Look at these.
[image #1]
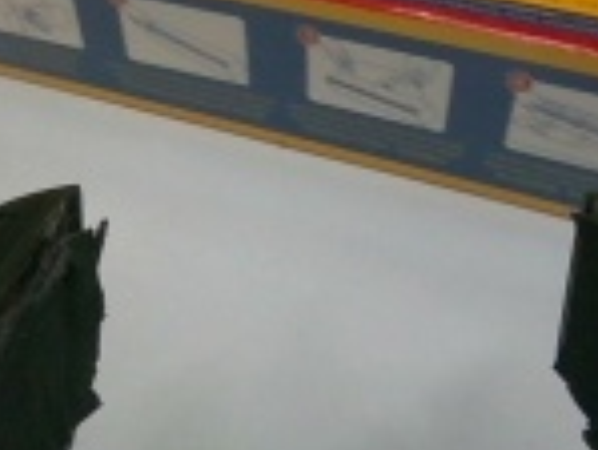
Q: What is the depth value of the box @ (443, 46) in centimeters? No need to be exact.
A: 21 cm
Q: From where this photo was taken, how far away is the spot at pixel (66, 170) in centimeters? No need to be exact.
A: 25 cm
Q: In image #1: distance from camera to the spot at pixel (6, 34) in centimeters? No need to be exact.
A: 26 cm
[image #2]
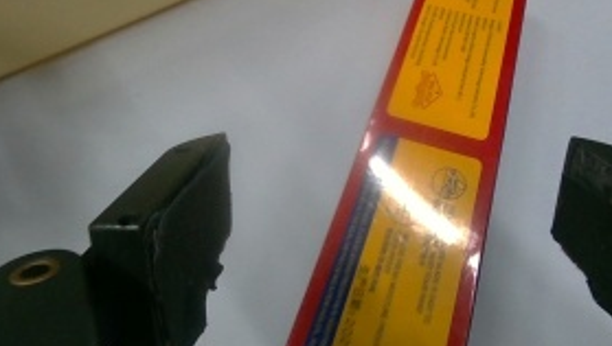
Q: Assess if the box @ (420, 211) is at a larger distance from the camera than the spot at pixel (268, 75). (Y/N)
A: N
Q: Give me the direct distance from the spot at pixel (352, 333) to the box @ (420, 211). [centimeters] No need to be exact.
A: 5 cm
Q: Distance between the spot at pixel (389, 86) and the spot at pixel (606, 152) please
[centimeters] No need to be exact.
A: 12 cm
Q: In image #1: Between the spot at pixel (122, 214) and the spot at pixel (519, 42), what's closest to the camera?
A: the spot at pixel (519, 42)
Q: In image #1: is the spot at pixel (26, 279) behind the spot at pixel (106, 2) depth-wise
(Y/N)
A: N
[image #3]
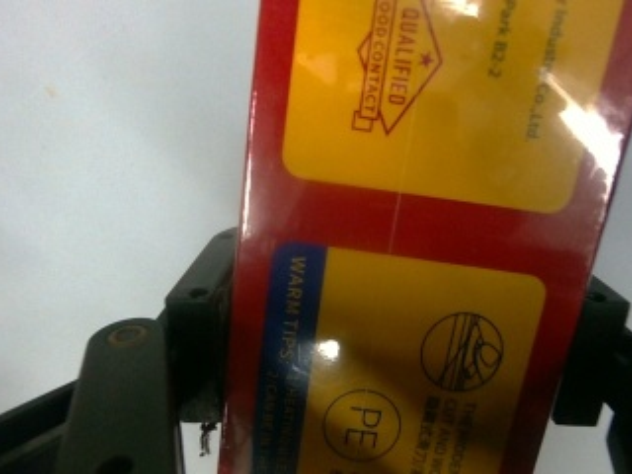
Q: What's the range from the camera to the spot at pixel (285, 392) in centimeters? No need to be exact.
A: 6 cm
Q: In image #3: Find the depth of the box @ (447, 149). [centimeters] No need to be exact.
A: 5 cm
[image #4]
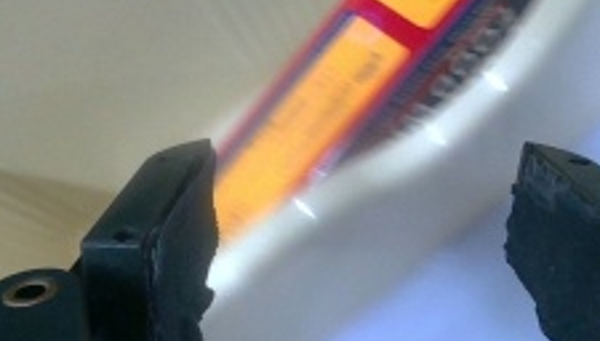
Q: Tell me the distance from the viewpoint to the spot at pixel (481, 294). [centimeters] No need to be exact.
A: 27 cm
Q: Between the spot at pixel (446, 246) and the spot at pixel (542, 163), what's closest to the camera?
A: the spot at pixel (542, 163)
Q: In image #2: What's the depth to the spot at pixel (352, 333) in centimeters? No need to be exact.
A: 15 cm
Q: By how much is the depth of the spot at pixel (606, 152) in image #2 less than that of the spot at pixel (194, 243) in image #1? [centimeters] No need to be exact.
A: 15 cm
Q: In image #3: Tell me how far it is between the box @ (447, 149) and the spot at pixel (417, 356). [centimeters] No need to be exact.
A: 3 cm
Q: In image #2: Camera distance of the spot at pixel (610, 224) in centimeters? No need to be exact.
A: 8 cm
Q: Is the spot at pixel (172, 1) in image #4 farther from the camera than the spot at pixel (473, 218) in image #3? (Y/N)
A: Y
